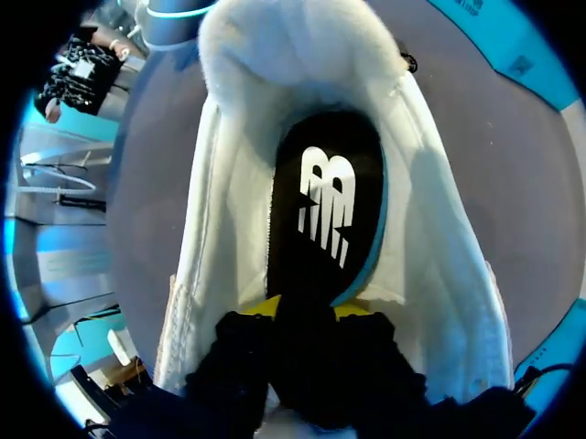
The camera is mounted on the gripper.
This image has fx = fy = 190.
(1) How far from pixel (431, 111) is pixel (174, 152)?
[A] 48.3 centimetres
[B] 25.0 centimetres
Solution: [B] 25.0 centimetres
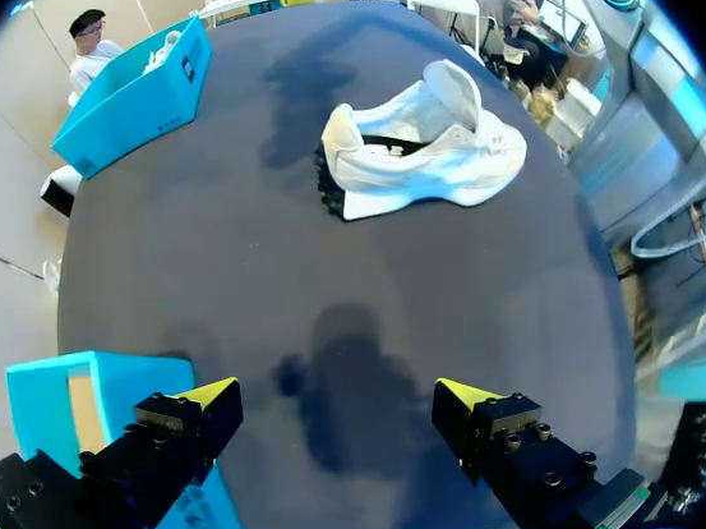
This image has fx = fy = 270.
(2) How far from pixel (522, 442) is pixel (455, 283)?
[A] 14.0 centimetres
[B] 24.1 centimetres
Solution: [B] 24.1 centimetres
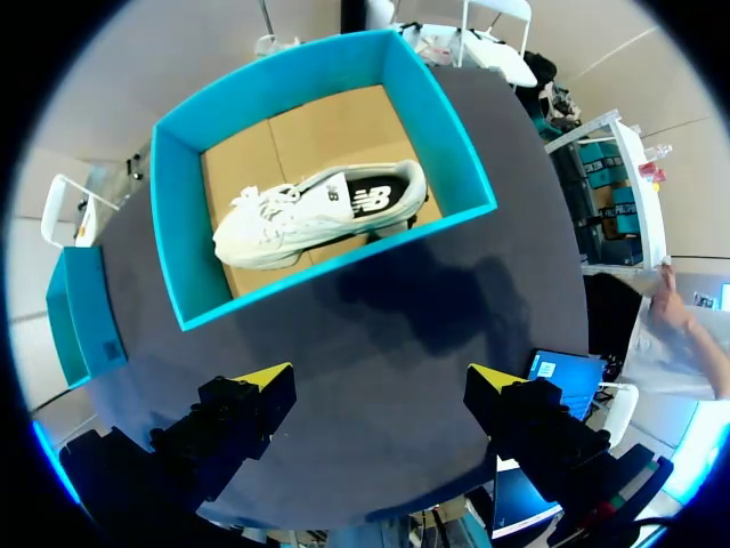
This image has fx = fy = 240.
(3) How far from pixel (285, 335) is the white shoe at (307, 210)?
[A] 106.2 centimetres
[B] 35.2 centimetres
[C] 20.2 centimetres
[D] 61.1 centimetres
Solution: [C] 20.2 centimetres
